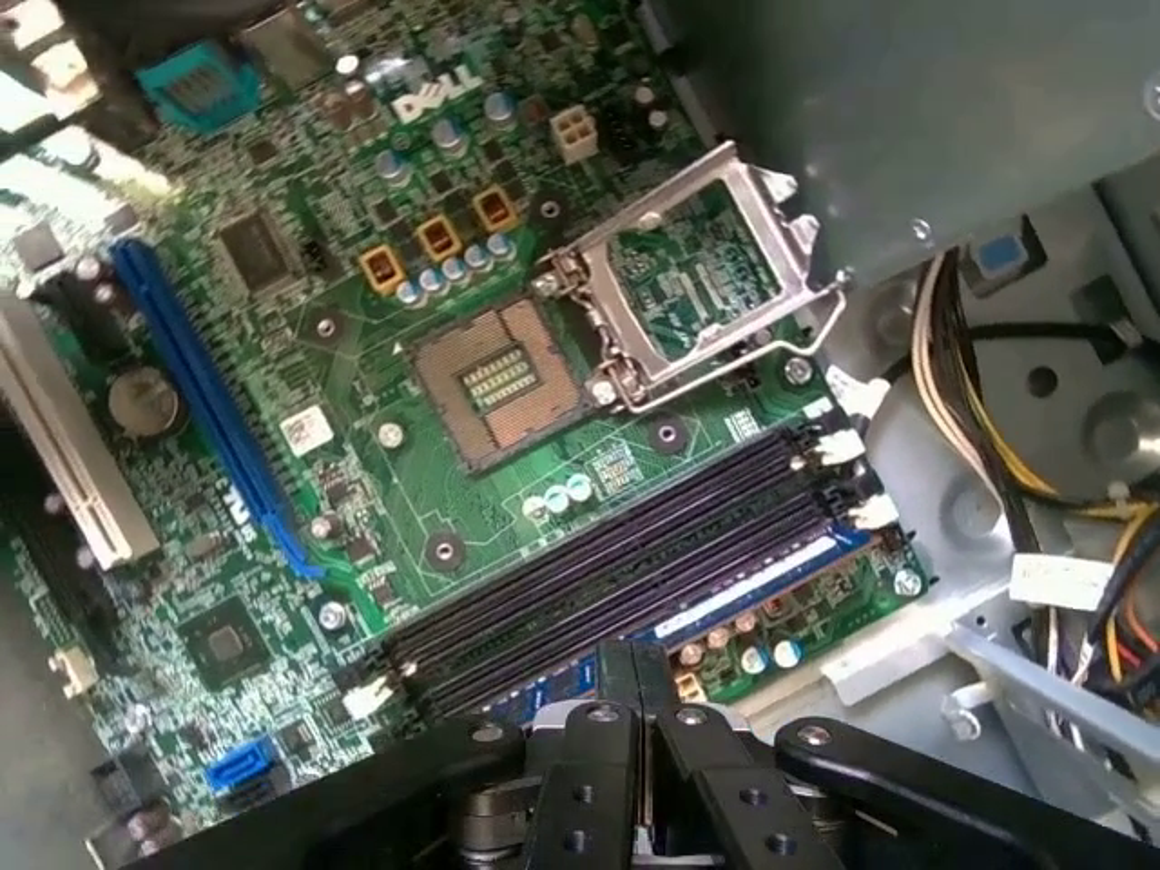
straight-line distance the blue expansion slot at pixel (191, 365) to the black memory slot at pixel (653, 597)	14.8 cm
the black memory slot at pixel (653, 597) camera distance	20.9 cm
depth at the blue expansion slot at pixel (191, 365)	20.2 cm
